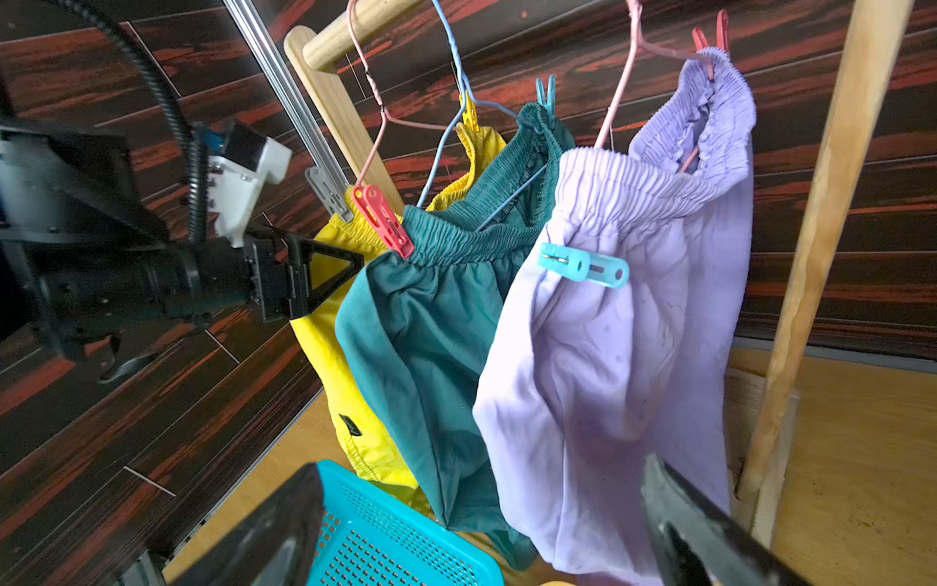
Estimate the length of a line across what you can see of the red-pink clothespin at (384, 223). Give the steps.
Real size ≈ 6.1 cm
Opposite edges: (360, 185), (407, 257)
Size in pixels = sqrt((407 - 360)^2 + (257 - 185)^2) = 86 px
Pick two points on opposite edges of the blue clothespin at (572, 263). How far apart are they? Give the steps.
Real size ≈ 4.6 cm
Opposite edges: (540, 256), (628, 276)
Size in pixels = sqrt((628 - 540)^2 + (276 - 256)^2) = 90 px
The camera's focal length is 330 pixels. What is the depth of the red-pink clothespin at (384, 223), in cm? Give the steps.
Distance from the camera = focal length * real size / size in pixels = 330 * 6.1 / 86 = 23.4 cm
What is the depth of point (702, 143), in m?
0.293
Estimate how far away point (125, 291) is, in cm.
22.0
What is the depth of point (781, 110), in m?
0.360
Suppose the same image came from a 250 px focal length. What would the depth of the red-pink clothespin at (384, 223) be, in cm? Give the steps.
Distance from the camera = focal length * real size / size in pixels = 250 * 6.1 / 86 = 17.7 cm
